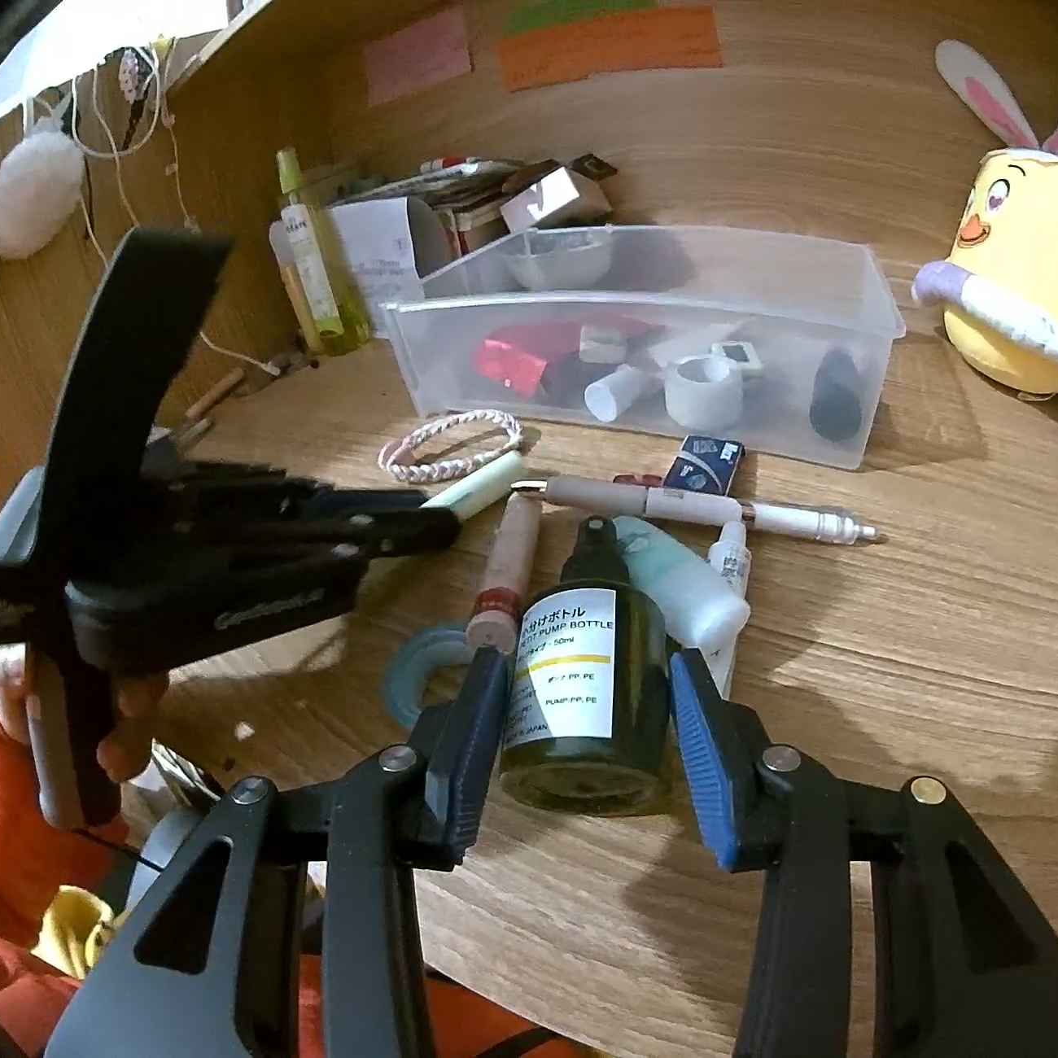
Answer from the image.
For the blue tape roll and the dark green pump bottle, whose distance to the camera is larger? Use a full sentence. Between the dark green pump bottle and the blue tape roll, the one that lies farther from the camera is the blue tape roll.
